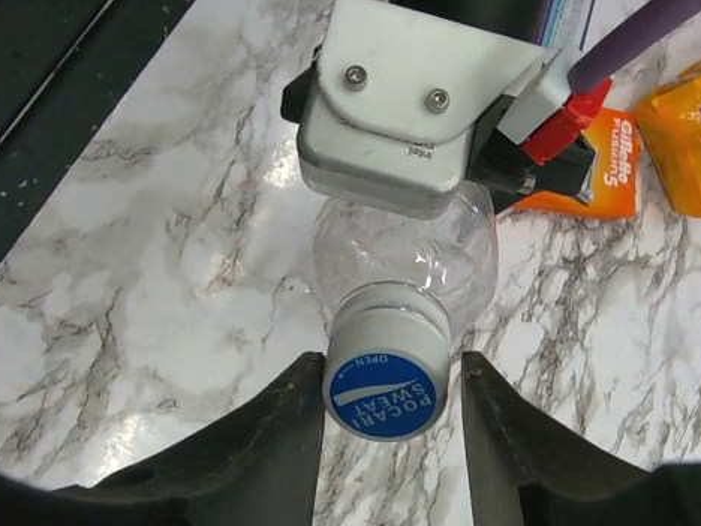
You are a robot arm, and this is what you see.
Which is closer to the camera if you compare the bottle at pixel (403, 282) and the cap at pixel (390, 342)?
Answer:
The cap.
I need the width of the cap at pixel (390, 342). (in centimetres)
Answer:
About 2.8 centimetres.
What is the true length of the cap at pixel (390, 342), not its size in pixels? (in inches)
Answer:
About 1.6 inches.
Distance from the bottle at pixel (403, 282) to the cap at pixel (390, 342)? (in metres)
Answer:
About 0.028 metres.
